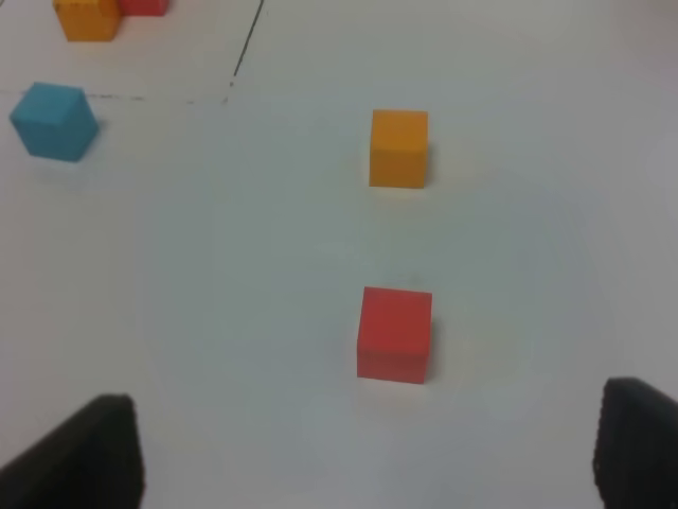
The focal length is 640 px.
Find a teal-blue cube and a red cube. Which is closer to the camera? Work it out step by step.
Teal-blue cube: at (53, 119), depth: about 42.8 cm
Red cube: at (394, 334), depth: about 33.2 cm
Comparison: 33.2 < 42.8
Closer to the camera: red cube
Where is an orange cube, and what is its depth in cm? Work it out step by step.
Pixel: (398, 147)
Opposite edges: (398, 110), (398, 187)
Size in pixels = 187 - 110 = 77 px
Real size: about 5.0 cm
Distance = focal length * real size / size in pixels = 640 * 5.0 / 77 = 41.6 cm
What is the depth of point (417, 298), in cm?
34.3
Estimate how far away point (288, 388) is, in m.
0.35
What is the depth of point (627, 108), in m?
0.48
